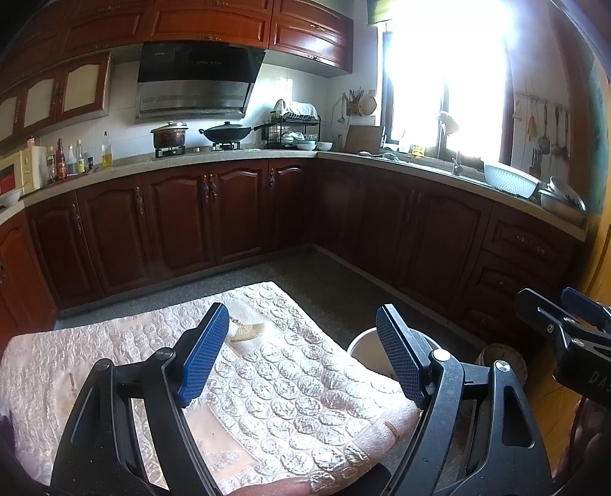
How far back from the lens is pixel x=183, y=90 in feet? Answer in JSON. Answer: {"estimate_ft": 4.1}
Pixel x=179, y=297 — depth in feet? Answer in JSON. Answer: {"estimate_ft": 4.2}
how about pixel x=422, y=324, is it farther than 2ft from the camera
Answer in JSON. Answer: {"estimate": true}
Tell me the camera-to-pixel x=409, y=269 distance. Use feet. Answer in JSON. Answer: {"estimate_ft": 4.2}
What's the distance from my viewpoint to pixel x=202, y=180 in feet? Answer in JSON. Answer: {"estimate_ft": 4.0}
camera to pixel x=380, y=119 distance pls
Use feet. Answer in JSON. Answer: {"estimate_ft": 5.8}
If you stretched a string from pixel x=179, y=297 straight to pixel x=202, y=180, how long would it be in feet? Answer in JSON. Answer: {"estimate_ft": 2.3}
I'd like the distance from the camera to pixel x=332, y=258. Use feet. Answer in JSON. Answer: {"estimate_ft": 6.1}
